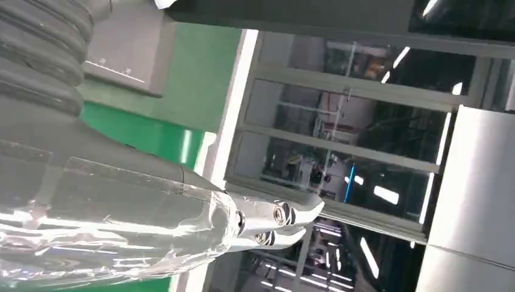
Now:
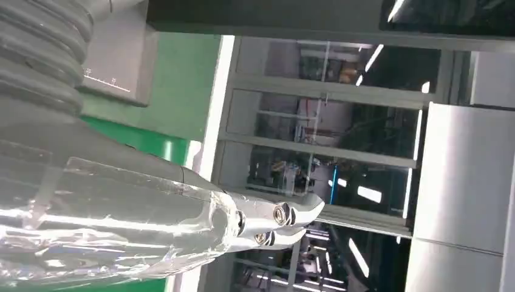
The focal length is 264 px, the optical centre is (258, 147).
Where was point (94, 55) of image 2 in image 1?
[109, 45]
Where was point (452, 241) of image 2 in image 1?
[470, 252]
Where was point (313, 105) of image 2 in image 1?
[335, 100]
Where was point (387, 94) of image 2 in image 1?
[414, 93]
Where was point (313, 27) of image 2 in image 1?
[335, 25]
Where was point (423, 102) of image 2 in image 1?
[453, 104]
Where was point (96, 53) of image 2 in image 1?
[111, 43]
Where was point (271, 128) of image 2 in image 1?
[290, 120]
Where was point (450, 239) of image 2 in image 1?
[468, 250]
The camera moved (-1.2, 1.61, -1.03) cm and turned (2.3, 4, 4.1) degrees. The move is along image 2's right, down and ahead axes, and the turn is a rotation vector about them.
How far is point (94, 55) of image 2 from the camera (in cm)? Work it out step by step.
Match in image 1: (109, 45)
Lens distortion: small
Without the rotation = (109, 45) rotated by (-2.3, -4, -4.1) degrees = (79, 65)
Shift in x = 79 − 94 = -15 px
Pixels from centre = 79 − 258 = -179 px
Depth = (focal length × move right − pixels from centre × move ahead) / shift = (264 × (-1.2) − (-179) × (-1.03)) / (-15) = (-316.8 − 184.37) / (-15) = -501.17 / (-15) = 33.4 cm
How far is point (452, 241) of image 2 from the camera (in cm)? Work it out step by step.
Match in image 1: (470, 252)
Lens distortion: small
Without the rotation = (470, 252) rotated by (-2.3, -4, -4.1) degrees = (451, 244)
Shift in y = 244 − 241 = 3 px, too small to triangulate
Estimated depth ≈ 184.7 cm
